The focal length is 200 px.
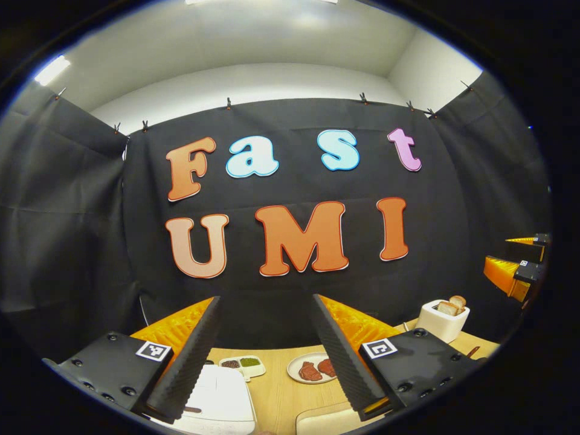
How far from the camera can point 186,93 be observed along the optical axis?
1.007 metres

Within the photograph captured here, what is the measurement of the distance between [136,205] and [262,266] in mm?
799

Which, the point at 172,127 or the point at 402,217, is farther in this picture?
the point at 172,127

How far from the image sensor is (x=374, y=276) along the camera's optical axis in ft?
2.517

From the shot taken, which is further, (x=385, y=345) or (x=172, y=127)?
(x=172, y=127)

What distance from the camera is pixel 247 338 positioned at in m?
0.723

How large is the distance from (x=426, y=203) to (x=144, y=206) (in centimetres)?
149.8

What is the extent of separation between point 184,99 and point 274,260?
1384 mm

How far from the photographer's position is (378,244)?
789mm

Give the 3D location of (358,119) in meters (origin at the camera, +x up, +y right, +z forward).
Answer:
(0.608, 0.398, 0.895)

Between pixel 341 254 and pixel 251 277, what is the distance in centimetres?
39.3

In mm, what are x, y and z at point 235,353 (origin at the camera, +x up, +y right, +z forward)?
(-639, -197, 585)

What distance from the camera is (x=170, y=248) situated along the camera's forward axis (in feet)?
2.740

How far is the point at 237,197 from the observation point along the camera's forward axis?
2.693ft

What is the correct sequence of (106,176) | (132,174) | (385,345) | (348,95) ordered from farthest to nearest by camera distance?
(348,95) → (132,174) → (106,176) → (385,345)

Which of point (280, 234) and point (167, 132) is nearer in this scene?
point (280, 234)

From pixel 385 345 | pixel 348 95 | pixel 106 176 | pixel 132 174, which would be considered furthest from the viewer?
pixel 348 95

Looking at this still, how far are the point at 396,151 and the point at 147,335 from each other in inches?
44.83

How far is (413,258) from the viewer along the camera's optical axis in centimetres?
77.9

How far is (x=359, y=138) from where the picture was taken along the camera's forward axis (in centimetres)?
87.3

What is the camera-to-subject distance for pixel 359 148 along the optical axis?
0.863m

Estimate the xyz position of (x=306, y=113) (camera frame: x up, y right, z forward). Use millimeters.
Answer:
(631, 109, 897)

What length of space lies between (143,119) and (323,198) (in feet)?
4.596
